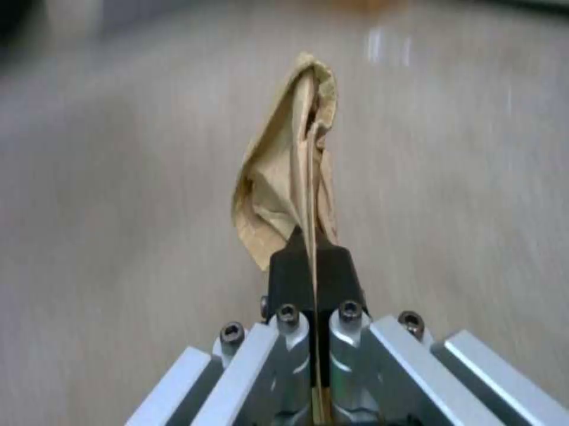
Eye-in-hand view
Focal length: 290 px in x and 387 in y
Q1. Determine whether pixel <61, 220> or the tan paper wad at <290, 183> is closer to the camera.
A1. the tan paper wad at <290, 183>

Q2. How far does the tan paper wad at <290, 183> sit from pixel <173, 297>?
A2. around 22.1cm

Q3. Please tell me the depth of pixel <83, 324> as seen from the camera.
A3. around 30.7cm

